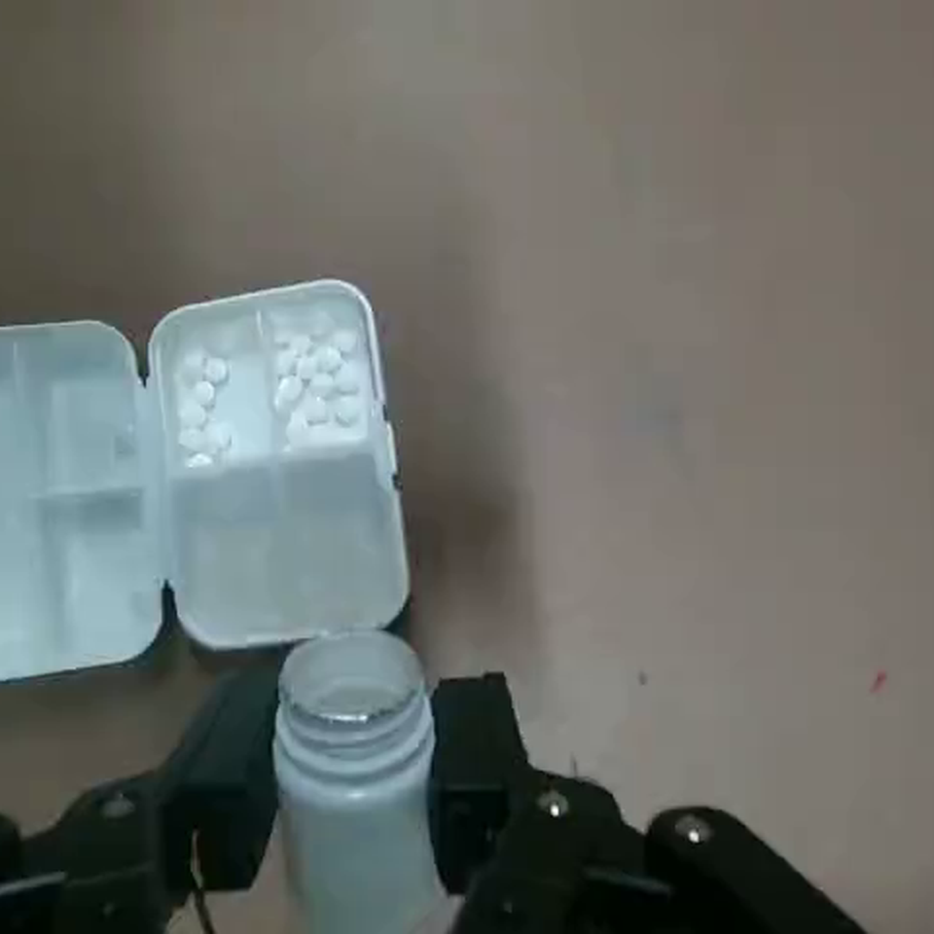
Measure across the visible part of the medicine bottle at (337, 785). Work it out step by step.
Actual span ~ 2.4 cm
Endpoints: (278, 788), (428, 781)
Apparent span = sqrt((428 - 278)**2 + (788 - 781)**2) = 150 px
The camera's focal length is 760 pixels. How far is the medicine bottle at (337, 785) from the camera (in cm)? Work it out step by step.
Distance = focal length * actual span / apparent span = 760 * 2.4 / 150 = 12.2 cm
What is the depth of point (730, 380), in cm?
25.2
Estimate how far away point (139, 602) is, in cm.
23.8
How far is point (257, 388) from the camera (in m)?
0.241
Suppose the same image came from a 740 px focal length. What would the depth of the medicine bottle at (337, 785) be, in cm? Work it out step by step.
Distance = focal length * actual span / apparent span = 740 * 2.4 / 150 = 11.8 cm
